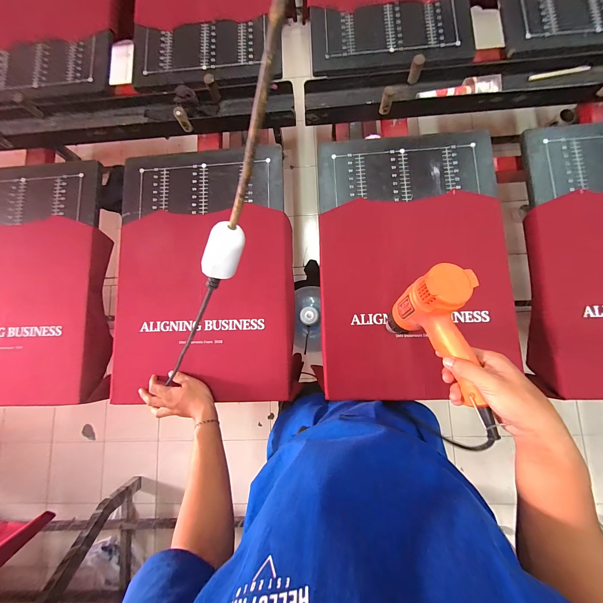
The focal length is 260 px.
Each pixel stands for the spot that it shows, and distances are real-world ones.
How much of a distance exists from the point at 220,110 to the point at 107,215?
15.99 inches

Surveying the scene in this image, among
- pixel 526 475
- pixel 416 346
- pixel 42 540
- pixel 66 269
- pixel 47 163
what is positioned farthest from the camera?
pixel 42 540

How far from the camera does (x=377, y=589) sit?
7.44 inches

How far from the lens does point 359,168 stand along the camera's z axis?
61.4 centimetres

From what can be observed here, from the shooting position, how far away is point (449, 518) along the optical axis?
0.250 m

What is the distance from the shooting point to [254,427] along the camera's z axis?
1.425 m

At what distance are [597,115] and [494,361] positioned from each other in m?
0.781

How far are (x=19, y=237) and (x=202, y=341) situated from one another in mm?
685

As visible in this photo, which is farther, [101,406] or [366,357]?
[101,406]

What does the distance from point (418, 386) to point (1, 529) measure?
1560 millimetres

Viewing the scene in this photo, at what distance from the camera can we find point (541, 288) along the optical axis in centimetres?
57.2

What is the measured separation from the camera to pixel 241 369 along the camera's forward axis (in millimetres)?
558

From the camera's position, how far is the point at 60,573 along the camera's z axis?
101.4 cm

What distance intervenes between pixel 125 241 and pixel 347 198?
1.776 feet

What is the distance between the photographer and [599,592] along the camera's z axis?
0.261 metres

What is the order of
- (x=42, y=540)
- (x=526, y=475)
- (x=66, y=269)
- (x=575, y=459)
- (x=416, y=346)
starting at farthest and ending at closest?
(x=42, y=540), (x=66, y=269), (x=416, y=346), (x=526, y=475), (x=575, y=459)

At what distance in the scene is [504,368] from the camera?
12.25 inches

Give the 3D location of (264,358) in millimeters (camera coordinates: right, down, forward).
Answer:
(-80, 123, 560)

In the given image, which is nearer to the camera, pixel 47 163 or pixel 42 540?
pixel 47 163

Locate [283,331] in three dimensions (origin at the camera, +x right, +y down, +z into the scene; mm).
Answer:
(-40, 66, 567)

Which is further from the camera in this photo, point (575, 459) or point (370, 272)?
point (370, 272)

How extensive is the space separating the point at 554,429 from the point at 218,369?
530mm

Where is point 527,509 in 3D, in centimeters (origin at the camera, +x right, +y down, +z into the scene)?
(26.7, 24.6, 30.7)
